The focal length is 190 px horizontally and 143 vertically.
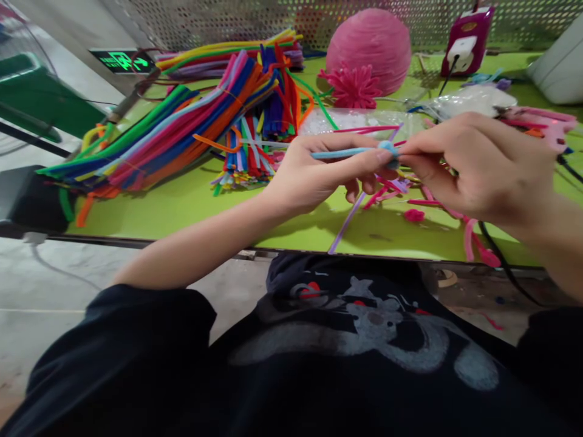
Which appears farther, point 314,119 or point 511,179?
point 314,119

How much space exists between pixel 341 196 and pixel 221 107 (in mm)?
248

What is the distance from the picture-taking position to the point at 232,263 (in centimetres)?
118.9

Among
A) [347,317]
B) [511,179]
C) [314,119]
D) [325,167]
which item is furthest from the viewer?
[314,119]

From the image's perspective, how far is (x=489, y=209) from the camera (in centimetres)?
10.4

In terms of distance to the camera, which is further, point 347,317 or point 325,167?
point 347,317

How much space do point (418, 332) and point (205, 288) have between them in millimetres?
1174

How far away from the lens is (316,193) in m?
0.153

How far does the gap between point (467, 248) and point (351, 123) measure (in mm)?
315

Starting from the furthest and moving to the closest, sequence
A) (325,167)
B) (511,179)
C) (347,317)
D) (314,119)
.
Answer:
(314,119), (347,317), (325,167), (511,179)

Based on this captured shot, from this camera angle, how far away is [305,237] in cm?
24.8

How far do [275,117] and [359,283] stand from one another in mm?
378

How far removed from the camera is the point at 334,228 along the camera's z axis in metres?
0.241

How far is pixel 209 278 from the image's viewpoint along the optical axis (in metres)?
1.176

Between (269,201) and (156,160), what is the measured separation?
24.3cm

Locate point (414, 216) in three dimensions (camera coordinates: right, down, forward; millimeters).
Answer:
(158, -3, 221)

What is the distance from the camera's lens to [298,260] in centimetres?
42.2

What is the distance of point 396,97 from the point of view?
0.343 meters

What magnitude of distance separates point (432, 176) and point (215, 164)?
13.19 inches

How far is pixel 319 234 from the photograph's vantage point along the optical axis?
243 millimetres

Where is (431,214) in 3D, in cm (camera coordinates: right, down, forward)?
(18.4, -0.7, 22.1)

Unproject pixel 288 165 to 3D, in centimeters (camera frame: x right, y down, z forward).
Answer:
(-0.1, -5.8, 16.2)
